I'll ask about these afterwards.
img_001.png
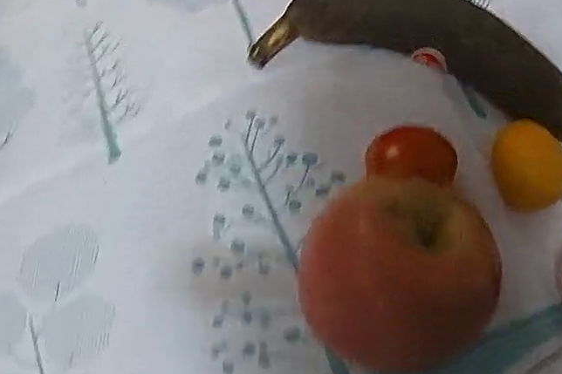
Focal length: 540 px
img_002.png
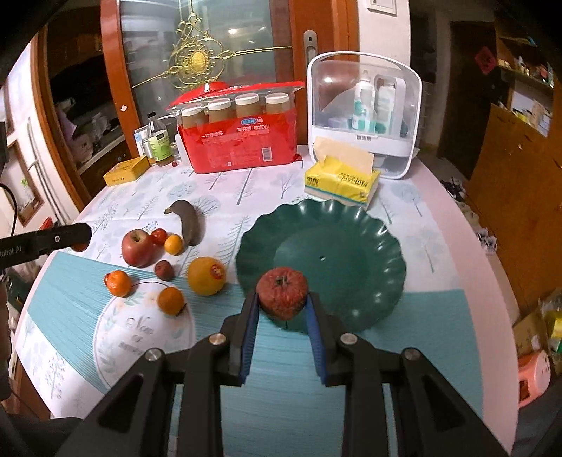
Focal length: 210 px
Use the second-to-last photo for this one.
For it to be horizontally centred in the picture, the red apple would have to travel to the left.
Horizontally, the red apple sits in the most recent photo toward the left.
